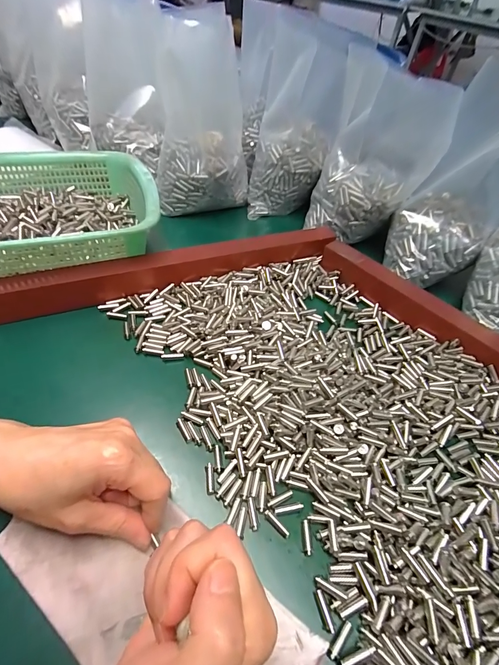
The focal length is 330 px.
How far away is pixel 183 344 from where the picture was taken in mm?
324

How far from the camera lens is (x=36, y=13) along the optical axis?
547mm

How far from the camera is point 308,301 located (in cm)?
39.1

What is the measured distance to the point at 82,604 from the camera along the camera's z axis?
0.621 feet

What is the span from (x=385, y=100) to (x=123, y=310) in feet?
1.20

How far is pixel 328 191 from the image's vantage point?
43.6 centimetres

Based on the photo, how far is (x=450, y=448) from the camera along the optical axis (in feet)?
0.91

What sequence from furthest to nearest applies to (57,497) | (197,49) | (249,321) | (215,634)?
(197,49)
(249,321)
(57,497)
(215,634)

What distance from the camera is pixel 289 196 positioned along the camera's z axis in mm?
498

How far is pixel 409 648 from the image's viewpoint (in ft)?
0.60

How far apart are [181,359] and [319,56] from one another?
0.37 meters

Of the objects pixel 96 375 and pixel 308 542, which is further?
pixel 96 375

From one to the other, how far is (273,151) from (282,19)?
0.503 feet

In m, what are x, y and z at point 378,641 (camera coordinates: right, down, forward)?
(0.075, 0.179, 0.187)

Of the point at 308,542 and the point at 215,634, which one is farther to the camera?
the point at 308,542

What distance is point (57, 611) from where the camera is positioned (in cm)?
18.6

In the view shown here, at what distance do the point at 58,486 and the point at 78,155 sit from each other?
0.43m

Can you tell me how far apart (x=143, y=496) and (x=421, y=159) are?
17.85 inches

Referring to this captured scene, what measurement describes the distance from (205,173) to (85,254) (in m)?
0.20

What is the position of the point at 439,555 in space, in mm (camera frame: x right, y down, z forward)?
(123, 144, 210)

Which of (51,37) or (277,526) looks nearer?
(277,526)

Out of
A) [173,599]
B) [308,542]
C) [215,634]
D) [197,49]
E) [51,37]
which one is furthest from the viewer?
[51,37]

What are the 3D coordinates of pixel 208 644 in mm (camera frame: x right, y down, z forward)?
(-14, 103, 106)
